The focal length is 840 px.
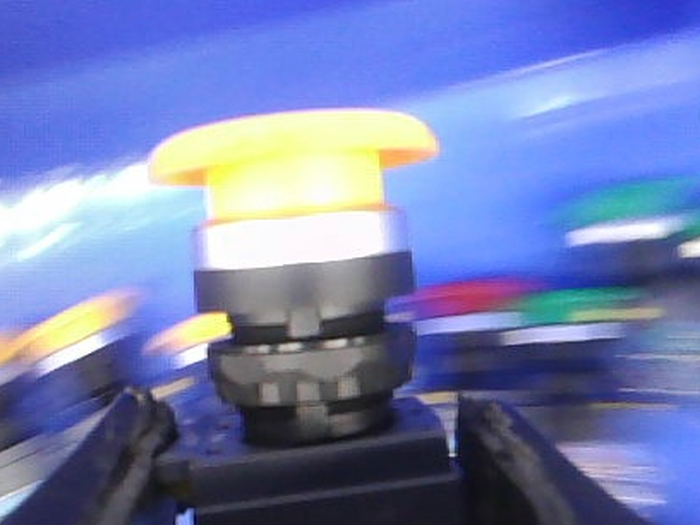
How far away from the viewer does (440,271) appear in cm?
33.4

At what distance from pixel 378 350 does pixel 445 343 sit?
0.200m

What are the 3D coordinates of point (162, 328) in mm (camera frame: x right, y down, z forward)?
(-73, 26, 326)

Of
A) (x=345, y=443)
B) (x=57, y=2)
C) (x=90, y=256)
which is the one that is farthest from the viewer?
(x=90, y=256)

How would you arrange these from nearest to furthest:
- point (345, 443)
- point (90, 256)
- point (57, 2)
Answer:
point (345, 443)
point (57, 2)
point (90, 256)

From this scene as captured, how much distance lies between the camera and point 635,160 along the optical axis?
0.344 m

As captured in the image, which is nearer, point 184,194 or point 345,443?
point 345,443

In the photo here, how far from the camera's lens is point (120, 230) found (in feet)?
1.102

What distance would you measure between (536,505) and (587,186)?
0.275 m

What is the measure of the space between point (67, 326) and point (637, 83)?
24.4 centimetres

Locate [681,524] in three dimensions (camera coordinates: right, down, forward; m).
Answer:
(0.118, 0.094, 0.310)

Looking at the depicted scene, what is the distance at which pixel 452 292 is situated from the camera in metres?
0.299

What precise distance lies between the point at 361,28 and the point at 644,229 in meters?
0.142

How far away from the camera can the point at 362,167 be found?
10.7 cm

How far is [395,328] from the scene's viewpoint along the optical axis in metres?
0.109

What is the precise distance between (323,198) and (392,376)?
0.077 feet

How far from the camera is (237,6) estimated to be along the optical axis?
1.079 ft

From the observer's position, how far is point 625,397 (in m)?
0.300

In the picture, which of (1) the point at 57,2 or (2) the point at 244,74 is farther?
(2) the point at 244,74

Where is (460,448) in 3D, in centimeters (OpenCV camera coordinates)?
(1.5, 2.5, 11.4)

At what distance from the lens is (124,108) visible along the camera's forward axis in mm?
347

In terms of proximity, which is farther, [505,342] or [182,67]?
[182,67]

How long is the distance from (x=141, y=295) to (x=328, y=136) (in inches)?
9.56
